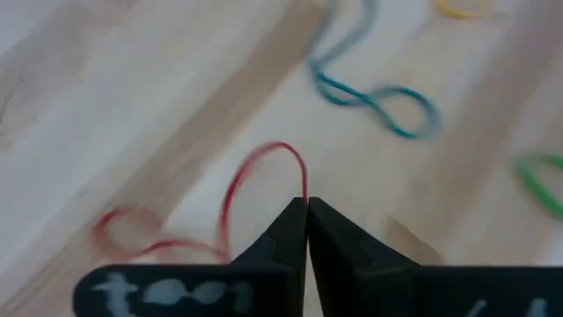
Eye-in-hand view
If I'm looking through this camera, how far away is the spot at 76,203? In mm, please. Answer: 141
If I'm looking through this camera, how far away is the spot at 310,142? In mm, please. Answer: 159
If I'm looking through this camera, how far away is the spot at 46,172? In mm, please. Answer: 144
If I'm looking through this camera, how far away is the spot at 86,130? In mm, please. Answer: 151
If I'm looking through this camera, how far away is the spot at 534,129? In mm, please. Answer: 173
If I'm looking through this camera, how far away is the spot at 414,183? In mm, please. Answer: 158
